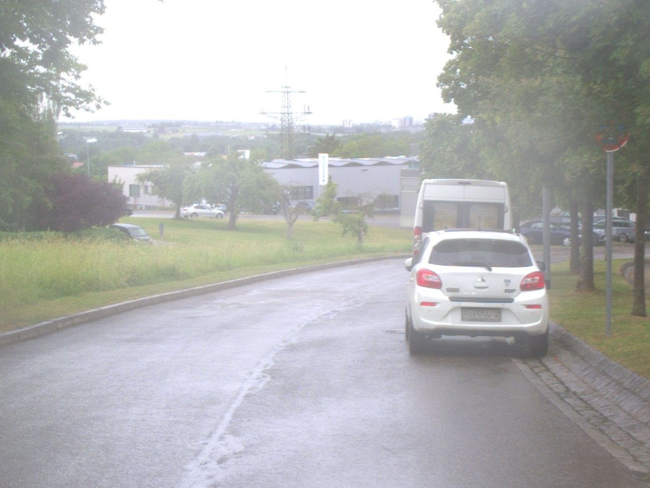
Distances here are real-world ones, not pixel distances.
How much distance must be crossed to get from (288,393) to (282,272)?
2775 centimetres

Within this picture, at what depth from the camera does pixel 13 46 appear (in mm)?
21339

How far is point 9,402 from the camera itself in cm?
1336

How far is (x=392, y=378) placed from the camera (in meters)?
15.8

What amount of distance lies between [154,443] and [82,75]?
13.6 metres

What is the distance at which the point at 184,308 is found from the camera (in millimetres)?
27958

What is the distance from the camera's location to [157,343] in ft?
65.9

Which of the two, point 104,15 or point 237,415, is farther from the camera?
point 104,15

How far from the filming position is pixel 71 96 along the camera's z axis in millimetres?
23315

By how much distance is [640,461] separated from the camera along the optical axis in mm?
10766

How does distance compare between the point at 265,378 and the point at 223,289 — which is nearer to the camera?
the point at 265,378

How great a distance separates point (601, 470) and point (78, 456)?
11.2 feet

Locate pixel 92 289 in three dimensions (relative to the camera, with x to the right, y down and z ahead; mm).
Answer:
(-4130, 790, 28077)

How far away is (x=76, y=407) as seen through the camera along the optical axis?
514 inches

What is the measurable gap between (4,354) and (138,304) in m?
8.93

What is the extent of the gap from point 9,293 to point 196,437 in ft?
43.9

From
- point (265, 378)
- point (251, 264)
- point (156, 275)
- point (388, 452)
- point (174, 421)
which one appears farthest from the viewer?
point (251, 264)

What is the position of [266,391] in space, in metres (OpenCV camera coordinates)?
(-0.55, 1.36, 14.73)

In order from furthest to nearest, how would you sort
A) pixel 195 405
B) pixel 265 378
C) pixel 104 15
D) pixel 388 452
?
pixel 104 15 > pixel 265 378 > pixel 195 405 > pixel 388 452

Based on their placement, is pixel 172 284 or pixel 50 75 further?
pixel 172 284

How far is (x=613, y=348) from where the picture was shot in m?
17.3

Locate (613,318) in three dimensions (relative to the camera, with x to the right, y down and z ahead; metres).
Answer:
(4.02, 1.04, 22.32)

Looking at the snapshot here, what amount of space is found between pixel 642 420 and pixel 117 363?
615 cm
